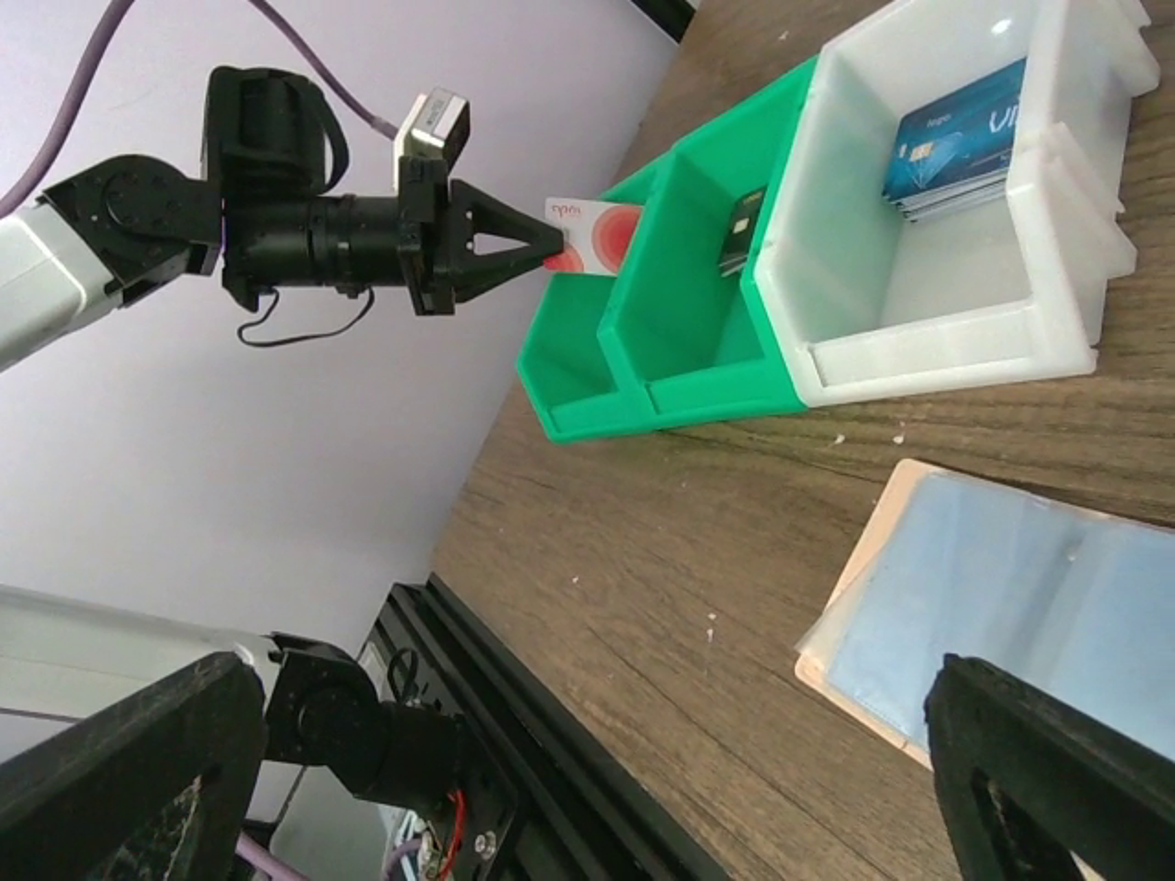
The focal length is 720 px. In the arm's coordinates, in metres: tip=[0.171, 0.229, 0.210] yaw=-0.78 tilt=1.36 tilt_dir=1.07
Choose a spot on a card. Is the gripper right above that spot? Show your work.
Card: at (597, 228)
Going straight down, the gripper lands: below the image
Offset right in the image ≈ -0.115 m
Offset up in the image ≈ 0.402 m
Image right, in the arm's axes = (cos(yaw), sin(yaw)) = (cos(-0.78), sin(-0.78)) = (0.711, -0.703)
Image up, in the arm's axes = (-sin(yaw), cos(yaw)) = (0.703, 0.711)
Move = offset right × image right + offset up × image up = -0.115 × (0.711, -0.703) + 0.402 × (0.703, 0.711) = (0.201, 0.367) m
Goal = tip + move = (0.171, 0.229) + (0.201, 0.367) = (0.372, 0.596) m
Length of the move = √(0.201² + 0.367²) = 0.418 m
Lined up (within 0.02 m)? 0.418 ≥ 0.02, so no
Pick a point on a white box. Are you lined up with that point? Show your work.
White box: at (887, 307)
Going straight down, the gripper lands: below the image
Offset right in the image ≈ 0.002 m
Offset up in the image ≈ 0.258 m
Image right, in the arm's axes = (cos(yaw), sin(yaw)) = (cos(-0.78), sin(-0.78)) = (0.711, -0.703)
Image up, in the arm's axes = (-sin(yaw), cos(yaw)) = (0.703, 0.711)
Move = offset right × image right + offset up × image up = 0.002 × (0.711, -0.703) + 0.258 × (0.703, 0.711) = (0.183, 0.182) m
Goal = tip + move = (0.171, 0.229) + (0.183, 0.182) = (0.354, 0.411) m
Length of the move = √(0.183² + 0.182²) = 0.258 m
Lined up (within 0.02 m)? 0.258 ≥ 0.02, so no
